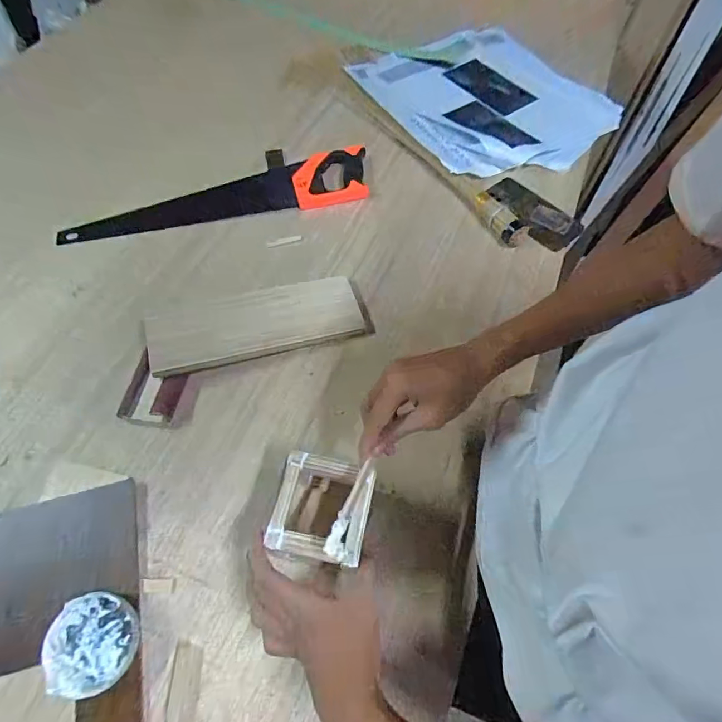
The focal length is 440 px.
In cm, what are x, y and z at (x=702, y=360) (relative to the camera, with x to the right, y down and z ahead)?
(18.4, 0.0, 23.4)

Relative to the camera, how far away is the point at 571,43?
1271mm

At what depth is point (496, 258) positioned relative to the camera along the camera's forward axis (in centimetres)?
70.8

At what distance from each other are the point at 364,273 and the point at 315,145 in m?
0.408

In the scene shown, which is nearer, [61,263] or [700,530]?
[700,530]

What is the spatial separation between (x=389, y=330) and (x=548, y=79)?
72.2 cm

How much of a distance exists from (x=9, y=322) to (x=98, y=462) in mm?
256

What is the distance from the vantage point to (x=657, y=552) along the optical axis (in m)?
0.240

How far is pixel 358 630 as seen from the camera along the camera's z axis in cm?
35.7

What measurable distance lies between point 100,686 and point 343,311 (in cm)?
48.9

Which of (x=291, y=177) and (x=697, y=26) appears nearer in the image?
(x=291, y=177)

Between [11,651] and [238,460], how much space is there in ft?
0.916

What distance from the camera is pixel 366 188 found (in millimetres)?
740

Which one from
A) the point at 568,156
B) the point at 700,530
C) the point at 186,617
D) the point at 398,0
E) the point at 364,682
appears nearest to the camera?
the point at 700,530

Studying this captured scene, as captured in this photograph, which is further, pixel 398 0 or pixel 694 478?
pixel 398 0

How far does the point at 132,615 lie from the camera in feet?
1.440

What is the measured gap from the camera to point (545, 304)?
404 mm

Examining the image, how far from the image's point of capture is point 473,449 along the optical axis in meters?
0.532

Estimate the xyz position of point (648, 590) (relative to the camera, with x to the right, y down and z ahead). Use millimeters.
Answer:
(160, 127, 242)

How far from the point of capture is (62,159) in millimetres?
1083

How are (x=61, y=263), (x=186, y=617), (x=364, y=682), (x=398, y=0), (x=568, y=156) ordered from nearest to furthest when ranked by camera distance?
(x=364, y=682) < (x=186, y=617) < (x=61, y=263) < (x=568, y=156) < (x=398, y=0)

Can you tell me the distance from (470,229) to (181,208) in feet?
1.567

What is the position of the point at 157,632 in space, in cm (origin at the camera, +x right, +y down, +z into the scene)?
(-20.7, 27.7, 44.5)
